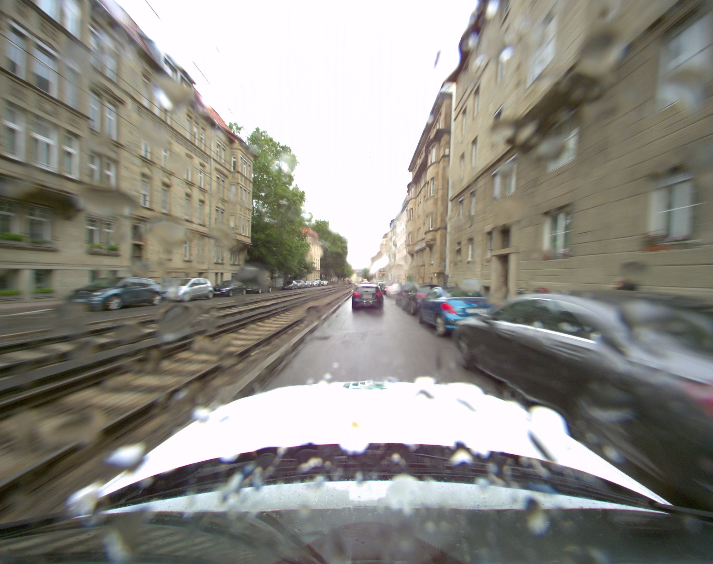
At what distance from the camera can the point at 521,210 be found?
11639 millimetres

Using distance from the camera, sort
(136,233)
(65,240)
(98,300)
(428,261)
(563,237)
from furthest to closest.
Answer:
1. (428,261)
2. (136,233)
3. (65,240)
4. (98,300)
5. (563,237)

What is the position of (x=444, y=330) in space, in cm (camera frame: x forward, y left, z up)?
(738, -230, -137)

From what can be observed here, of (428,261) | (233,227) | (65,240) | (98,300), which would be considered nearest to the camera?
(98,300)

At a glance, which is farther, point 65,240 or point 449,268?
point 449,268

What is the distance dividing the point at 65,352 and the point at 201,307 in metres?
7.92

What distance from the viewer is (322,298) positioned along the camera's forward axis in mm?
23262

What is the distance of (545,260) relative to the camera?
9991 mm

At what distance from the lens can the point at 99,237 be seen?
16.4 meters

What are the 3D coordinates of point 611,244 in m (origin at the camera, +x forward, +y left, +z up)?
(7.33, -6.87, 0.98)

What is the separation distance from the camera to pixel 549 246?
10302 millimetres

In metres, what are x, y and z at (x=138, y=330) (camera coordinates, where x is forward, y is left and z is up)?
(7.79, 6.52, -1.43)

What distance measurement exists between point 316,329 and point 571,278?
848 cm

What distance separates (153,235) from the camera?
20.3 m

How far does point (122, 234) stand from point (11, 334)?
13732mm

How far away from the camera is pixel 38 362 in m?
4.46

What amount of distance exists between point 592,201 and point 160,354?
11732 mm

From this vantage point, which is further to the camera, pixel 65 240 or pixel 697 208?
pixel 65 240

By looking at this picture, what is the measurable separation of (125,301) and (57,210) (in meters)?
6.57

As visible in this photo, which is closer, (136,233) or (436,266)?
(136,233)

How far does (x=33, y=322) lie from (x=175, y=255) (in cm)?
1500

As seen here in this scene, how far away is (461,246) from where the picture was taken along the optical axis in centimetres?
1905

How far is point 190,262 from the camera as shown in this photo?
973 inches
